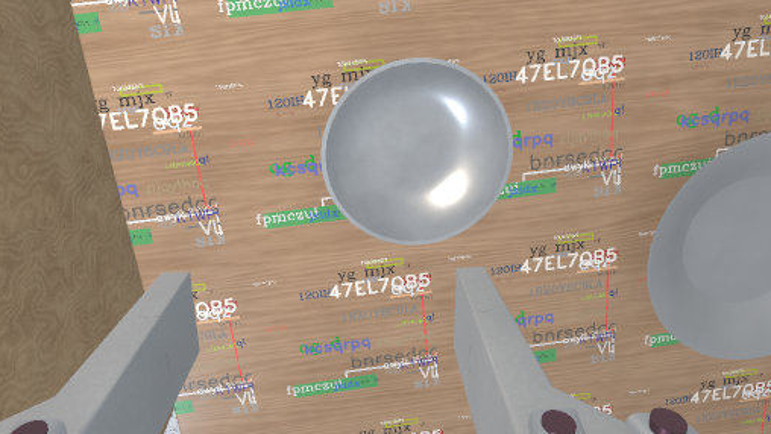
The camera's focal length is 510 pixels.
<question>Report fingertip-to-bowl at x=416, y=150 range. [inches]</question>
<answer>Approximately 10.3 inches</answer>
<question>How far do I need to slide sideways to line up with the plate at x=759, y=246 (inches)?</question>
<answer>Right: 13.1 inches</answer>
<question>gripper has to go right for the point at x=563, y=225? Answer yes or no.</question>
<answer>Yes</answer>
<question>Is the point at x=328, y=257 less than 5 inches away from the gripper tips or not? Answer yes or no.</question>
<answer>No</answer>
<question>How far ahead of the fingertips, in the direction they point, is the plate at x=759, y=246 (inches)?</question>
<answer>Approximately 10.7 inches</answer>
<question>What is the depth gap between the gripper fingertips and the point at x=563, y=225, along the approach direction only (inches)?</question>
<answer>Approximately 10.4 inches</answer>
